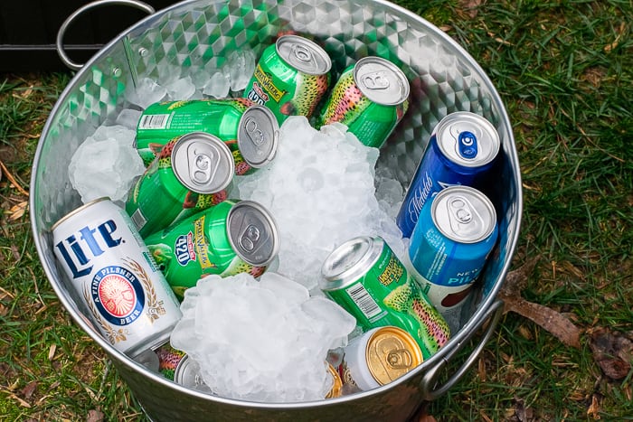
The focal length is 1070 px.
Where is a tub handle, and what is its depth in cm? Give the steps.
Pixel: (466, 366)
Edges: (423, 398), (503, 302)
Apparent size = sqrt((503 - 423)^2 + (398 - 302)^2) = 125 px
Actual size ≈ 10.0 cm
Distance = focal length * actual size / apparent size = 1070 * 10.0 / 125 = 85.6 cm
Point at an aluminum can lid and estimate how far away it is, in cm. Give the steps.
Pixel: (252, 233)
Edges: (240, 201), (266, 264)
Apparent size = sqrt((266 - 240)^2 + (264 - 201)^2) = 68 px
Actual size ≈ 5.5 cm
Distance = focal length * actual size / apparent size = 1070 * 5.5 / 68 = 86.5 cm
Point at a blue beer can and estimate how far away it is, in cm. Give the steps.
Pixel: (452, 248)
Edges: (448, 325), (465, 186)
Apparent size = sqrt((465 - 448)^2 + (325 - 186)^2) = 140 px
Actual size ≈ 11.3 cm
Distance = focal length * actual size / apparent size = 1070 * 11.3 / 140 = 86.4 cm
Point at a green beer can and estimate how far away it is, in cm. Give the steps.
Pixel: (216, 122)
Edges: (138, 122), (276, 133)
Apparent size = sqrt((276 - 138)^2 + (133 - 122)^2) = 138 px
Actual size ≈ 11.9 cm
Distance = focal length * actual size / apparent size = 1070 * 11.9 / 138 = 92.3 cm
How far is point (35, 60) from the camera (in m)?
1.178
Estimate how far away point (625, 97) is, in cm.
119.8
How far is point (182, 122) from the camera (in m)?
0.921
